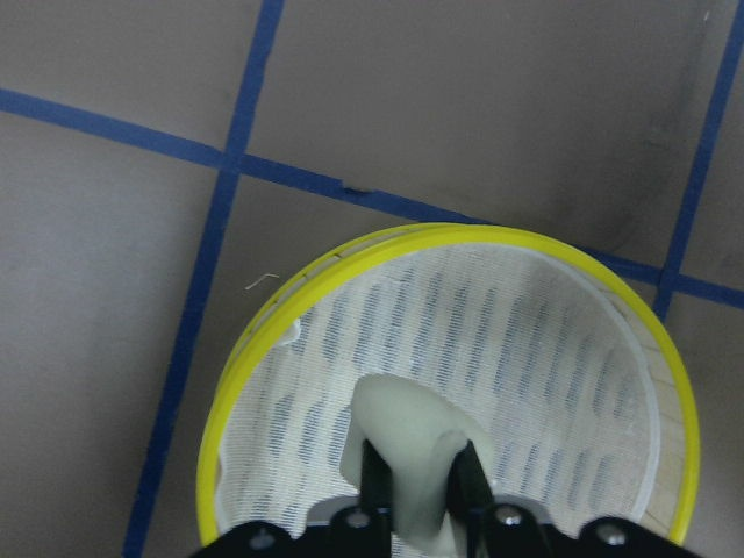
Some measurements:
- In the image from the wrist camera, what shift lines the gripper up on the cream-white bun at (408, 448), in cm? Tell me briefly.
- Correction is 0.3 cm to the left and 1.5 cm up.
